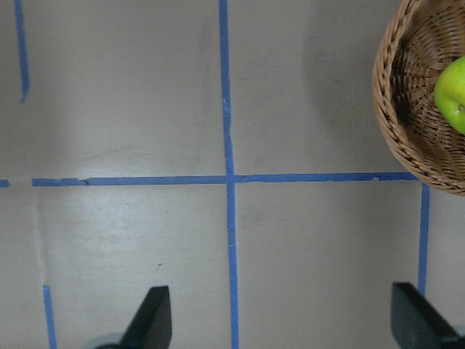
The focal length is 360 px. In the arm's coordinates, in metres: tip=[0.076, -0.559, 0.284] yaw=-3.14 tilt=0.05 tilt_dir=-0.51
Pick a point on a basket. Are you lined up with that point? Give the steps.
Basket: pixel (447, 18)
Going straight down, the gripper lands at: (272, 192)
Offset right in the image ≈ 0.194 m
Offset up in the image ≈ 0.197 m
Image right, in the arm's axes = (cos(yaw), sin(yaw)) = (cos(-3.14), sin(-3.14)) = (-1.000, -0.002)
Image up, in the arm's axes = (-sin(yaw), cos(yaw)) = (0.002, -1.000)
Move = offset right × image right + offset up × image up = 0.194 × (-1.000, -0.002) + 0.197 × (0.002, -1.000) = (-0.194, -0.197) m
Goal = tip + move = (0.076, -0.559) + (-0.194, -0.197) = (-0.118, -0.756) m
Distance to move = √((-0.194)² + (-0.197)²) = 0.276 m
Lined up (within 0.02 m)? 0.276 ≥ 0.02, so no
